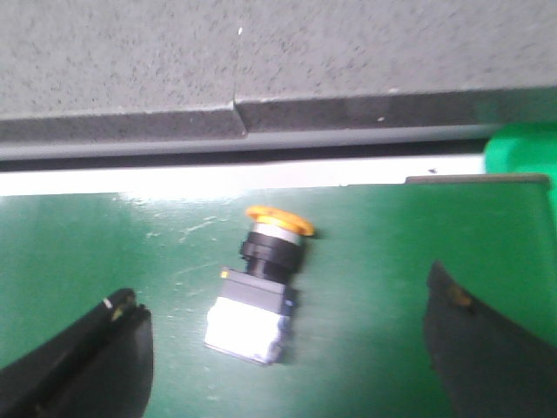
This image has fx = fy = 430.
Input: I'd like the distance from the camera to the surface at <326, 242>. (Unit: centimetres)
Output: 24.3
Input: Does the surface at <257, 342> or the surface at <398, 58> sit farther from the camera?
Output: surface at <398, 58>
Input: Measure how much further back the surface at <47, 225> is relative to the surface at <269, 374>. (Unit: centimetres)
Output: 5.3
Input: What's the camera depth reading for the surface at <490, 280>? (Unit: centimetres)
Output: 22.3
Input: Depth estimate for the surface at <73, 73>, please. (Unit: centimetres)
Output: 29.5
